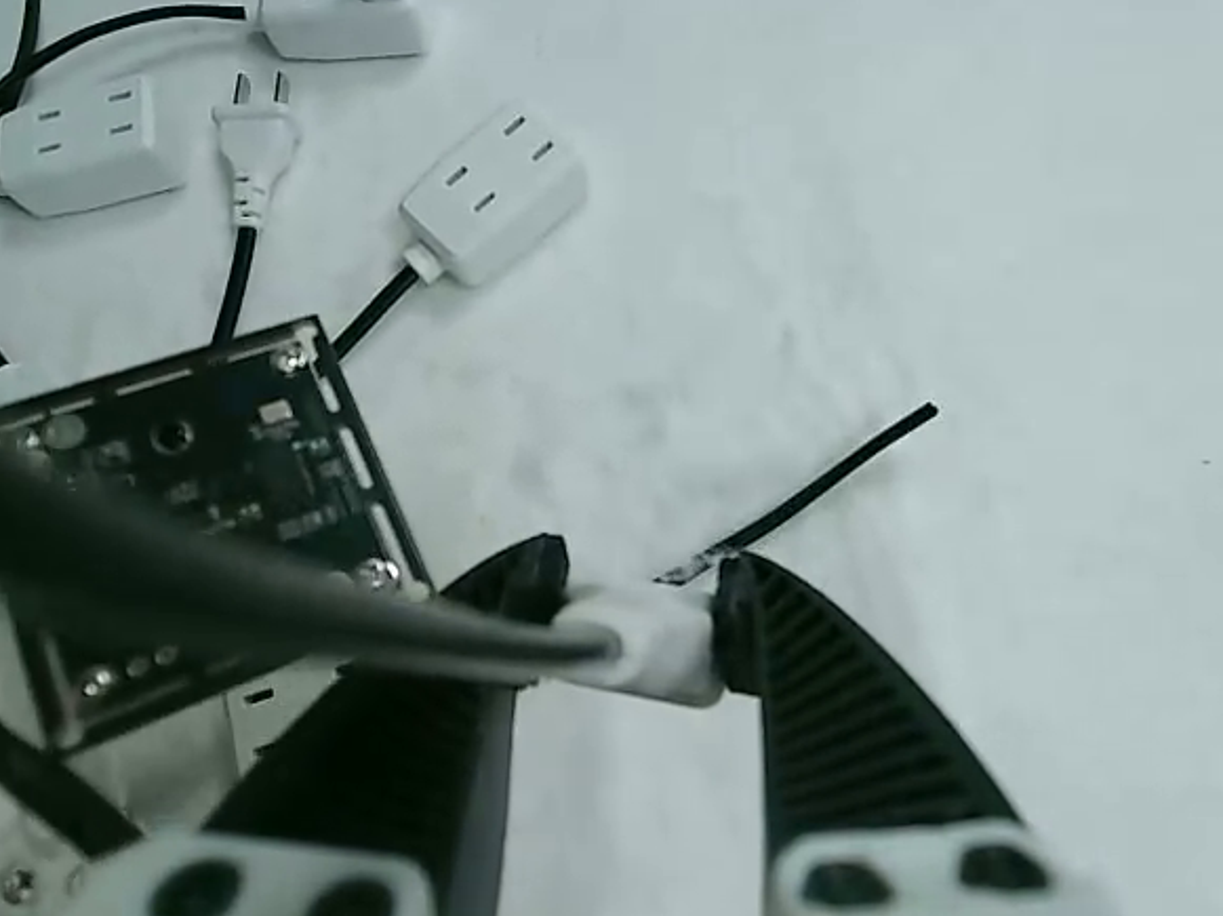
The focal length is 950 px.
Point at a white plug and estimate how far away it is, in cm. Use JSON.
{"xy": [89, 148], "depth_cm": 27.1}
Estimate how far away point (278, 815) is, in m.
0.084
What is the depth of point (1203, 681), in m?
0.221
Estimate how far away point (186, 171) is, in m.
0.288
